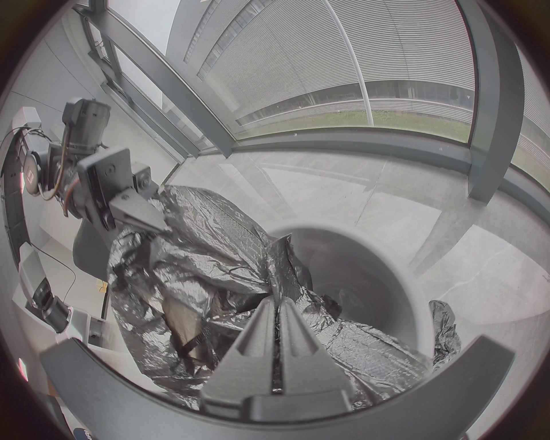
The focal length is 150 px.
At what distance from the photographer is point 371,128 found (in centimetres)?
41.2

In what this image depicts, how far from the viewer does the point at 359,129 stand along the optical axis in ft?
1.481

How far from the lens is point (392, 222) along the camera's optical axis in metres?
0.301

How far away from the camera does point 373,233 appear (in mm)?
315

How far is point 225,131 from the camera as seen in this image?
106.7 centimetres

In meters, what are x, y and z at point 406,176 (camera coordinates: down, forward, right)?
(-0.127, 0.326, 0.373)

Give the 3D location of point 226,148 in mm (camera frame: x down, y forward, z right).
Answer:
(-607, 1145, -406)

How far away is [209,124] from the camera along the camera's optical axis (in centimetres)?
97.9

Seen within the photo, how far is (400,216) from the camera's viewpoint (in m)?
0.295

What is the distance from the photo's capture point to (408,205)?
0.954 ft

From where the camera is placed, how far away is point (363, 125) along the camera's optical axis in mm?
432
